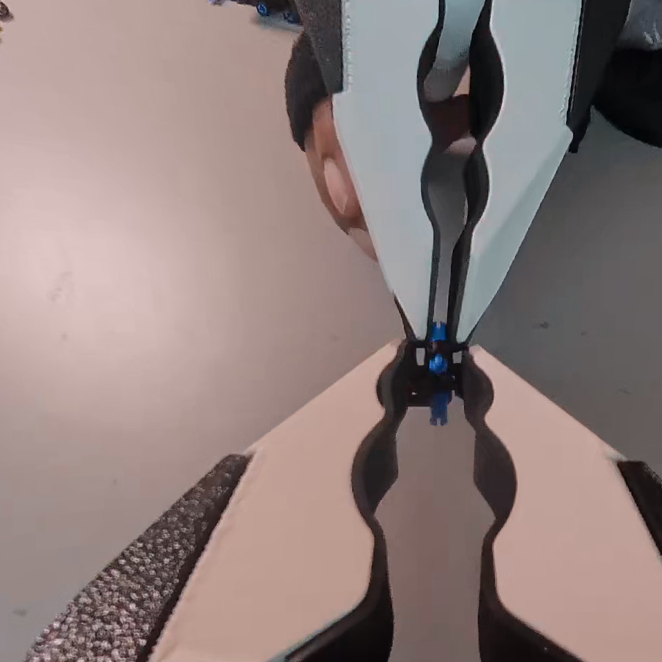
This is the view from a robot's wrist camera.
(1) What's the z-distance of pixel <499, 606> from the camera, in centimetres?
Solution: around 6.4 centimetres
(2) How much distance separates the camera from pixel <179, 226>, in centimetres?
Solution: around 26.7 centimetres
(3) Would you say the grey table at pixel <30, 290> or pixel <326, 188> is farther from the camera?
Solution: the grey table at pixel <30, 290>
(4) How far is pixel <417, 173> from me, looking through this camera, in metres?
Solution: around 0.145 metres
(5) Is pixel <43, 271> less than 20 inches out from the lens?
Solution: yes
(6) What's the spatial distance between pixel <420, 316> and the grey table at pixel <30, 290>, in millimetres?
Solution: around 174 millimetres
